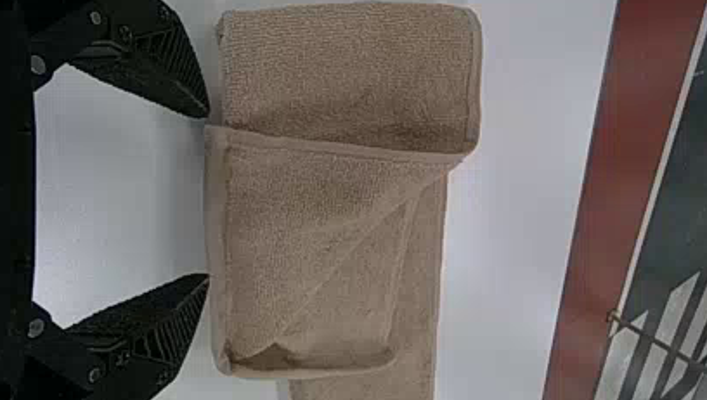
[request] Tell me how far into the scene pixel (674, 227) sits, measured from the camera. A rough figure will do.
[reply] 2.95 meters
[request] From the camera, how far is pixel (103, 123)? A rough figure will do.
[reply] 0.19 meters
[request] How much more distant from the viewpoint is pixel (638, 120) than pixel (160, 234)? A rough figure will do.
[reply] 1.88 meters
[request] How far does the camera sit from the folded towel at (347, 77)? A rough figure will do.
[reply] 0.24 meters
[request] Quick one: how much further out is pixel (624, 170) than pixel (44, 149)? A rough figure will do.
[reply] 2.04 meters
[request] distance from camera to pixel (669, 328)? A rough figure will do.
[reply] 3.83 meters
